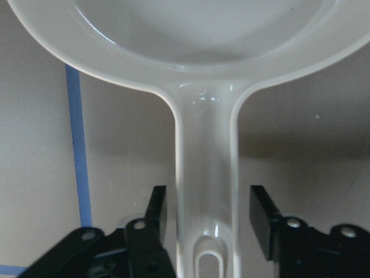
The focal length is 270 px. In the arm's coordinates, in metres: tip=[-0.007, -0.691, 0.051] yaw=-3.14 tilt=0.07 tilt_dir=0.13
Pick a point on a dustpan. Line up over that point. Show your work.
Dustpan: at (206, 115)
Spot straight below the gripper: (209, 202)
Gap right in the picture ~ -0.002 m
Gap up in the picture ~ 0.050 m
Picture right, in the arm's axes = (cos(yaw), sin(yaw)) = (cos(-3.14), sin(-3.14)) = (-1.000, -0.002)
Picture up, in the arm's axes = (-sin(yaw), cos(yaw)) = (0.002, -1.000)
Move = gap right * picture right + gap up * picture up = -0.002 * (-1.000, -0.002) + 0.050 * (0.002, -1.000) = (0.002, -0.050) m
Target = tip + move = (-0.007, -0.691) + (0.002, -0.050) = (-0.005, -0.741) m
Length of the move = sqrt(0.002**2 + (-0.050)**2) = 0.050 m
Lined up before moving (within 0.02 m)? 0.050 >= 0.02, so no
